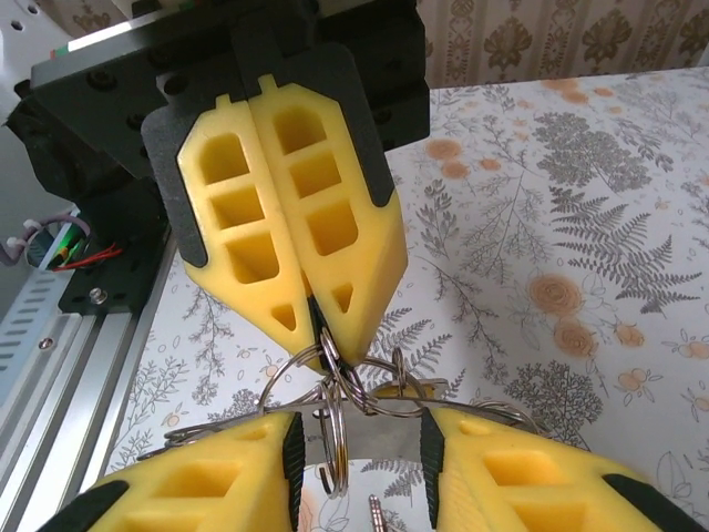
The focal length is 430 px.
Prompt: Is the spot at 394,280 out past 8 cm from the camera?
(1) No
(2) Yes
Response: (2) Yes

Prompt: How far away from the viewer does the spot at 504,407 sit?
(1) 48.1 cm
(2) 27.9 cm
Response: (2) 27.9 cm

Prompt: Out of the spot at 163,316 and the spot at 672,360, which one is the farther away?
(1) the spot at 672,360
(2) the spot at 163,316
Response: (2) the spot at 163,316

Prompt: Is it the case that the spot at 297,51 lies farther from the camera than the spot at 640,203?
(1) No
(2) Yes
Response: (1) No

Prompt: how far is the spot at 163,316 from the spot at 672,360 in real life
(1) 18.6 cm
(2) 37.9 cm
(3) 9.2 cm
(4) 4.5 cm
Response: (2) 37.9 cm

